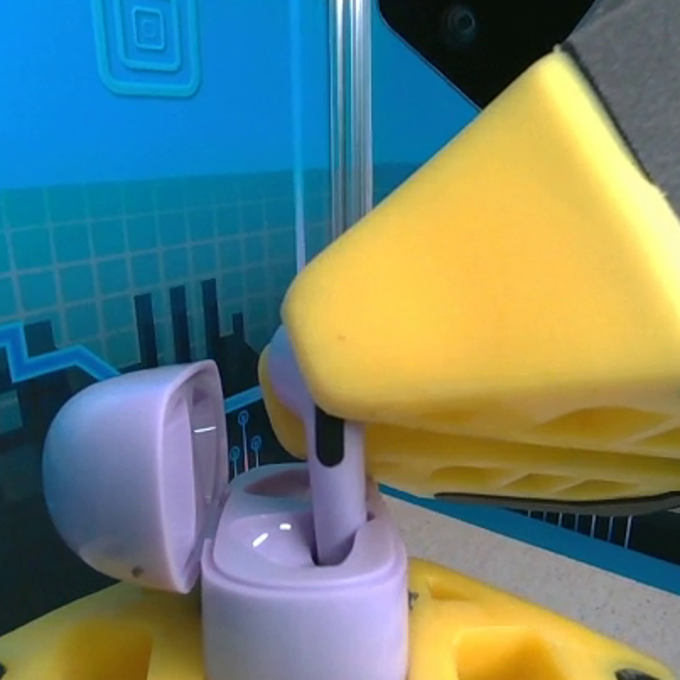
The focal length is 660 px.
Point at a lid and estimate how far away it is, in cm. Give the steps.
Pixel: (135, 447)
Edges: (135, 372), (135, 582)
Span in the image = 582 - 372 = 210 px
True span ≈ 2.4 cm
Depth = focal length × true span / span in the image = 660 × 2.4 / 210 = 7.5 cm
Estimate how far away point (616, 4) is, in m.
0.116
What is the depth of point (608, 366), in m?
0.054
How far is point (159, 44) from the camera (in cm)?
60.4
